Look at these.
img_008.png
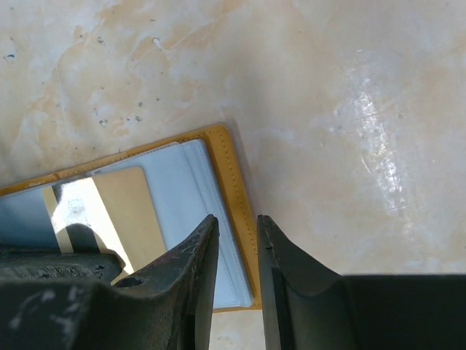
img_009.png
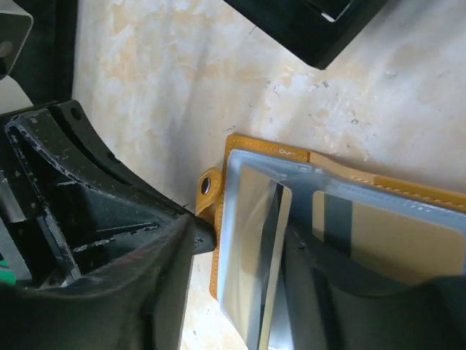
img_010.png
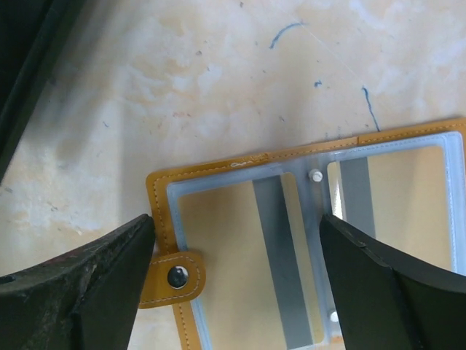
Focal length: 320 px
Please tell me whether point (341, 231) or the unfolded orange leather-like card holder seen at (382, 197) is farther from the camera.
the unfolded orange leather-like card holder seen at (382, 197)

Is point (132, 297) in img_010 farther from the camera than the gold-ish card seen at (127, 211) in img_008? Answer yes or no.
no

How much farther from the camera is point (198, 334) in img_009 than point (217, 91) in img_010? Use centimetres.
7.8 centimetres

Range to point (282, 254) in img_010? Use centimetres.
15.7 centimetres

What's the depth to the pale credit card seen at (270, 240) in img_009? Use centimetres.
13.8 centimetres

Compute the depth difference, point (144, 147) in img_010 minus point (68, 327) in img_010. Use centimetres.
7.3 centimetres

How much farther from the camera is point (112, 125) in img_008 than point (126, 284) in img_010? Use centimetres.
5.8 centimetres

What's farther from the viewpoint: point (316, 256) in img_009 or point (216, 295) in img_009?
point (216, 295) in img_009

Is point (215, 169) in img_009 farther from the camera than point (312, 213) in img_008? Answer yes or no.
yes

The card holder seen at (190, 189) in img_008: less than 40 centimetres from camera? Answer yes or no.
yes

